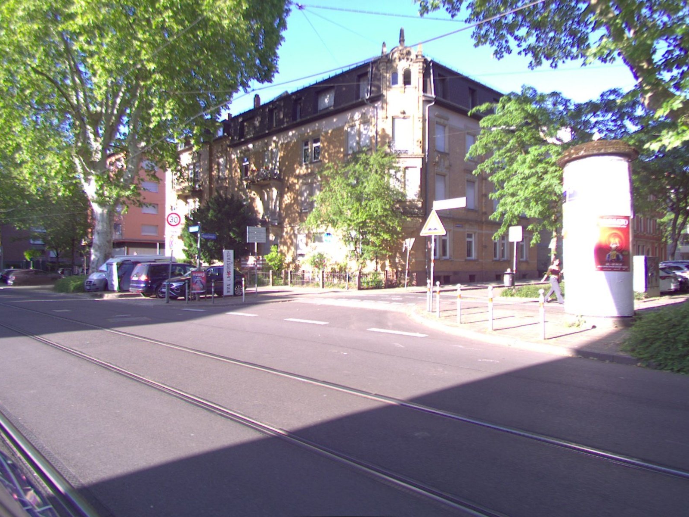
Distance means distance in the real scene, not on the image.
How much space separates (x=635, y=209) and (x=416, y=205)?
1686cm

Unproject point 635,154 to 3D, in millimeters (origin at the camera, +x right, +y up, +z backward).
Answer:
(6549, 2279, -9585)

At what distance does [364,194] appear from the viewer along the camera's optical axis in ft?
78.2

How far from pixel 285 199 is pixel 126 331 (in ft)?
79.5

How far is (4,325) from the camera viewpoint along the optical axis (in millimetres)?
11766

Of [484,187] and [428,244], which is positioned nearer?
[428,244]

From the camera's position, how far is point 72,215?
5723cm

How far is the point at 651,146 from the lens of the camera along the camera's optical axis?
9027mm

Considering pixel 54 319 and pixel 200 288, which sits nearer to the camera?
pixel 54 319

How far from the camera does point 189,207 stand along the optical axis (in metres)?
43.4

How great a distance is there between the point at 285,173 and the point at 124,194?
11.6 meters

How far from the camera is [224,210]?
34.4m

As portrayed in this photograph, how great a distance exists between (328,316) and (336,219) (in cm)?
1202

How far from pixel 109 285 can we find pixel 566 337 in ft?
74.8

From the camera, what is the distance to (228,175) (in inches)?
1539

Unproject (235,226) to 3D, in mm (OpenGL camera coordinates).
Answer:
(-8502, 2404, -33517)

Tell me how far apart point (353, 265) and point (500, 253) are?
1197cm

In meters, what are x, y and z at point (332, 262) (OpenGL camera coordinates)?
(-0.81, -0.23, -28.25)

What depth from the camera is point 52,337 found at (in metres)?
9.49

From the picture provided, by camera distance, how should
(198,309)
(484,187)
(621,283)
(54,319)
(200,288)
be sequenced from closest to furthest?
1. (621,283)
2. (54,319)
3. (198,309)
4. (200,288)
5. (484,187)

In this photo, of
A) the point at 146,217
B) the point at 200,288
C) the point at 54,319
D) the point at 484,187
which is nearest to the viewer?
the point at 54,319

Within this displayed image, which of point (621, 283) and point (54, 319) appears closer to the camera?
point (621, 283)

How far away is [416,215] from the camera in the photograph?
2601cm
